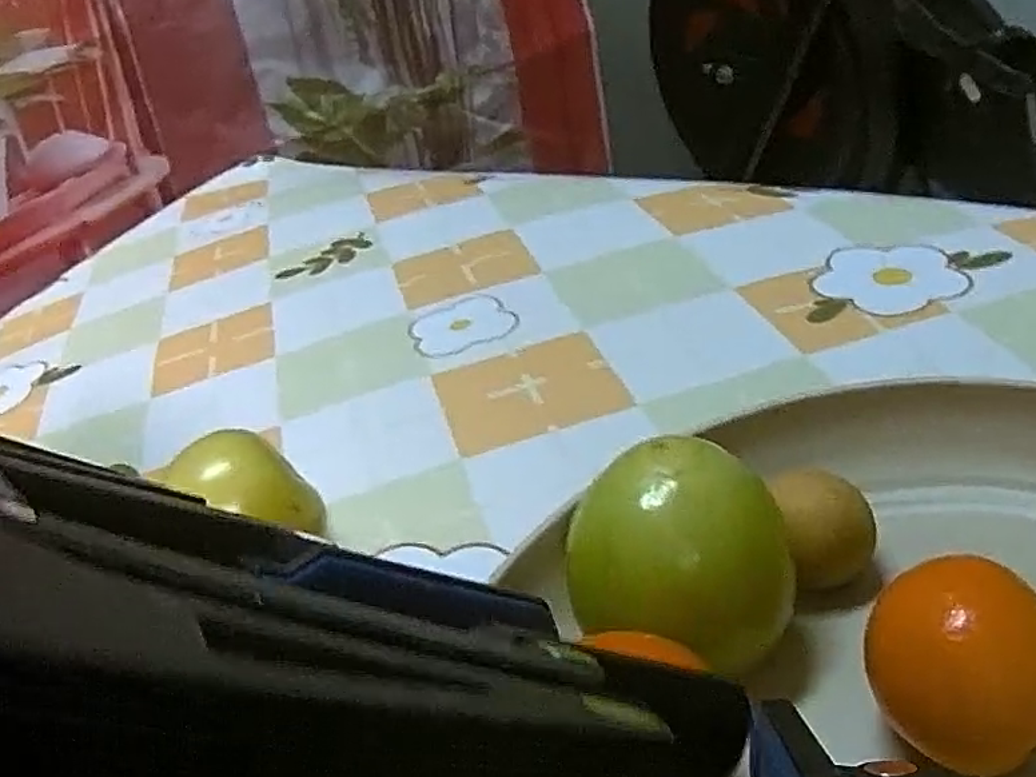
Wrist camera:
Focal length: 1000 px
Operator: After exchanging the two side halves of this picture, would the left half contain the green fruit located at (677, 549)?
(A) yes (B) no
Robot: A
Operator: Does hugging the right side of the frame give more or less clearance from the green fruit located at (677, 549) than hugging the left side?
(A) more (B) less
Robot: B
